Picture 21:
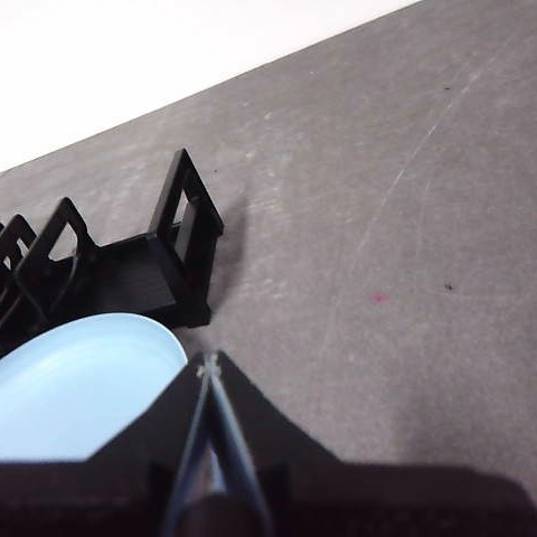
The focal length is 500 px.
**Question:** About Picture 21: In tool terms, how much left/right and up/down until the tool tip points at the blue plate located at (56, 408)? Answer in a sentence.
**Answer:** Adjust 99 millimeters to the left and 132 millimeters down.

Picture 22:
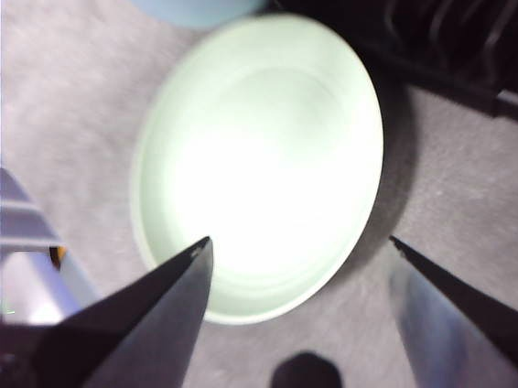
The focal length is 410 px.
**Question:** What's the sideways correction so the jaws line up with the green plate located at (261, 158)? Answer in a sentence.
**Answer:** That's 27 millimeters to the left.

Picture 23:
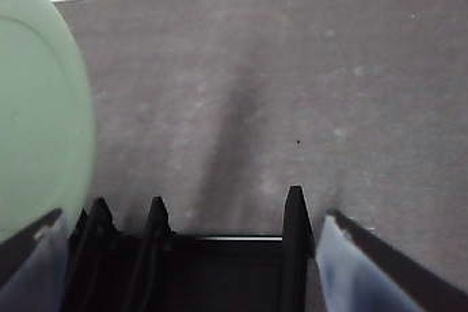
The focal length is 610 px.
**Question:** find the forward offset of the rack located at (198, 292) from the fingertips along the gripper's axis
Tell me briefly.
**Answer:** Estimated 288 millimeters.

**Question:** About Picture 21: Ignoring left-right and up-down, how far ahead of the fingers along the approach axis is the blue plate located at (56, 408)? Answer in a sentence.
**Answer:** That'd be 158 millimeters.

